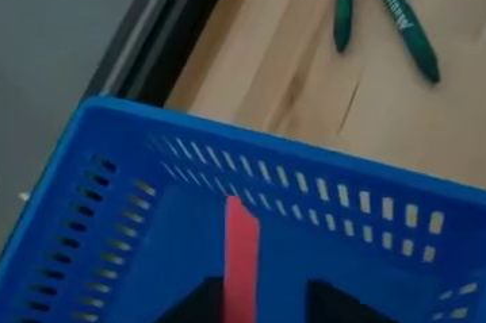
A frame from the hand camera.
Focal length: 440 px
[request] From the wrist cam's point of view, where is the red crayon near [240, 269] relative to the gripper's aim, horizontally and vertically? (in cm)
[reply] left by 0.8 cm / up by 1.1 cm
